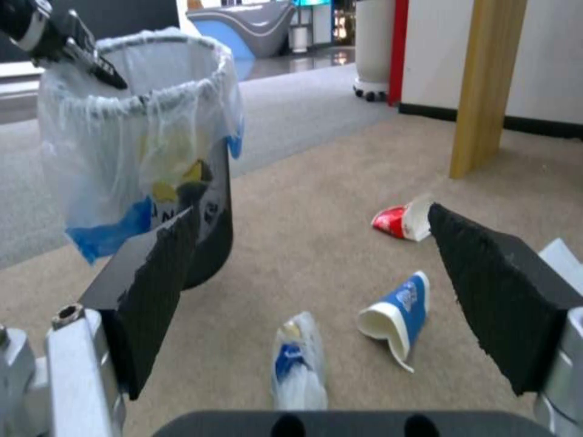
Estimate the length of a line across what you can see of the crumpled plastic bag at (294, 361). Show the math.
Actual size: about 6.9 cm
Edges: (272, 364), (324, 359)
Size in pixels = sqrt((324 - 272)^2 + (364 - 359)^2) = 52 px
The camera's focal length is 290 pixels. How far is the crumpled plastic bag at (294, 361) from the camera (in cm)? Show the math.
Distance from the camera = focal length * actual size / size in pixels = 290 * 6.9 / 52 = 38.5 cm
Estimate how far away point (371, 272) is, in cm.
59.3
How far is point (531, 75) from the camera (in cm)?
119.4
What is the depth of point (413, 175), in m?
0.965
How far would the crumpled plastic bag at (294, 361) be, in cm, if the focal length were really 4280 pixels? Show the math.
Distance from the camera = focal length * actual size / size in pixels = 4280 * 6.9 / 52 = 567.9 cm
